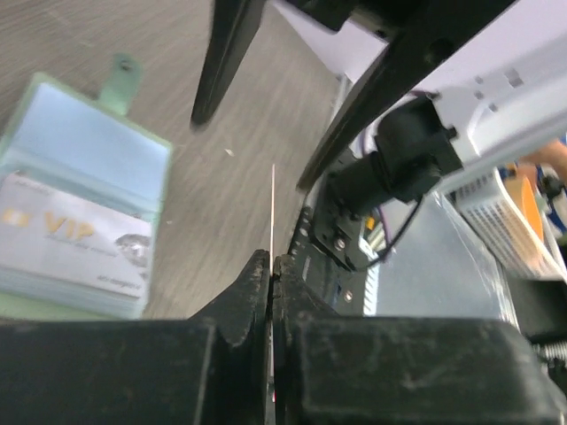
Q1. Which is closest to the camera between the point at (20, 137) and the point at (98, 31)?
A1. the point at (20, 137)

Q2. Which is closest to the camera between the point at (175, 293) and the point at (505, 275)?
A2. the point at (175, 293)

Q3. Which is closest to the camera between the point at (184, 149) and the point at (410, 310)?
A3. the point at (184, 149)

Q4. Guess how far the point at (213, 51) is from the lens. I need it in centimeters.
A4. 15.0 cm

